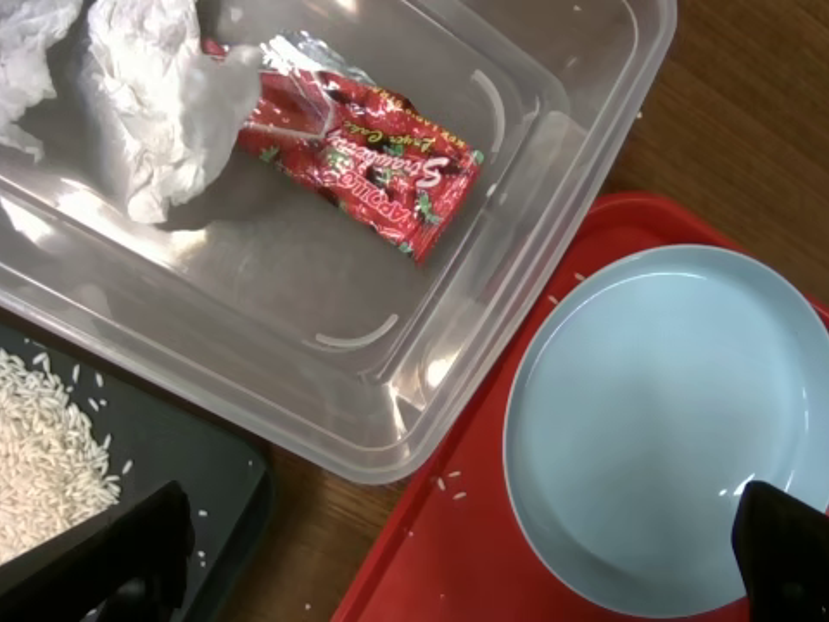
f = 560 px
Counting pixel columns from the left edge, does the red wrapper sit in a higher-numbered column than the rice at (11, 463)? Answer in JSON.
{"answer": "yes"}
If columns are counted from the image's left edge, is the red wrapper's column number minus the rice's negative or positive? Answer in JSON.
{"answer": "positive"}
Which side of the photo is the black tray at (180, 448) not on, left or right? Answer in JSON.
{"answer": "right"}
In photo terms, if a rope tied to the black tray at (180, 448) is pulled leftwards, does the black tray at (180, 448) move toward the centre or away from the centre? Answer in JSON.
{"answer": "away from the centre"}
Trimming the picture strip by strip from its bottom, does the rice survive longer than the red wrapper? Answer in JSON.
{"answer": "no"}
